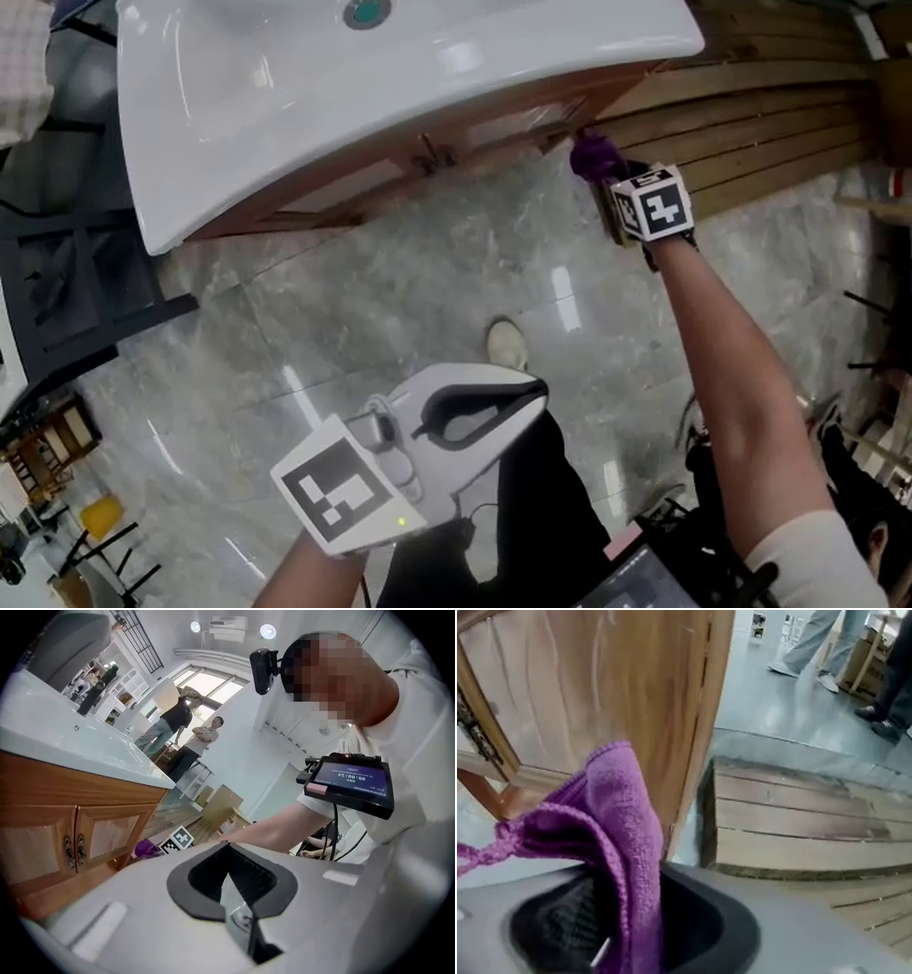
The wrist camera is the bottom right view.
Which is nearer to the camera, would you say: point (490, 721) or point (756, 750)?
[A] point (756, 750)
[B] point (490, 721)
[B] point (490, 721)

I need the actual distance from point (490, 721) to point (804, 760), not the on-screen one.
[A] 0.44m
[B] 0.22m
[C] 0.11m
[D] 0.87m
[D] 0.87m

Depth estimate for point (622, 671), please.
[A] 0.19m
[B] 0.12m
[B] 0.12m

Based on this photo, what's the distance between point (647, 611) and point (580, 695)?
[A] 0.06m
[B] 0.14m
[C] 0.09m
[C] 0.09m

